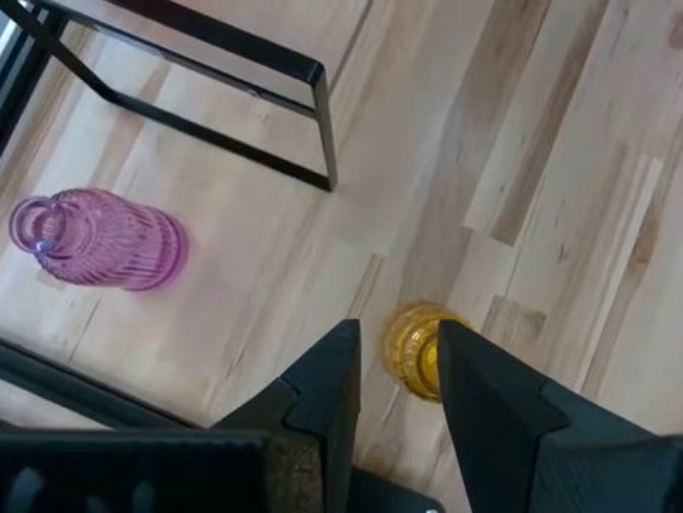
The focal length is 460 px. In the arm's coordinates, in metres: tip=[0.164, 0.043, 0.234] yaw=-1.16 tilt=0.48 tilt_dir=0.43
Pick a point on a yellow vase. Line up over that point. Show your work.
Yellow vase: pixel (411, 328)
Where the gripper would land: (382, 327)
Offset right in the image ≈ 0.016 m
Offset up in the image ≈ 0.001 m
Image right, in the arm's axes = (cos(yaw), sin(yaw)) = (cos(-1.16), sin(-1.16)) = (0.399, -0.917)
Image up, in the arm's axes = (-sin(yaw), cos(yaw)) = (0.917, 0.399)
Move = offset right × image right + offset up × image up = 0.016 × (0.399, -0.917) + 0.001 × (0.917, 0.399) = (0.007, -0.014) m
New position = tip + move = (0.164, 0.043) + (0.007, -0.014) = (0.171, 0.029) m
Length of the move = √(0.007² + (-0.014)²) = 0.016 m
Lined up already (within 0.02 m)? 0.016 < 0.02, so yes
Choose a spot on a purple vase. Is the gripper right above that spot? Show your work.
Purple vase: pixel (106, 241)
Where the gripper would land: (382, 327)
Offset right in the image ≈ -0.164 m
Offset up in the image ≈ 0.053 m
Image right, in the arm's axes = (cos(yaw), sin(yaw)) = (cos(-1.16), sin(-1.16)) = (0.399, -0.917)
Image up, in the arm's axes = (-sin(yaw), cos(yaw)) = (0.917, 0.399)
Move = offset right × image right + offset up × image up = -0.164 × (0.399, -0.917) + 0.053 × (0.917, 0.399) = (-0.017, 0.172) m
New position = tip + move = (0.164, 0.043) + (-0.017, 0.172) = (0.147, 0.215) m
Length of the move = √((-0.017)² + 0.172²) = 0.173 m
Lined up (within 0.02 m)? 0.173 ≥ 0.02, so no
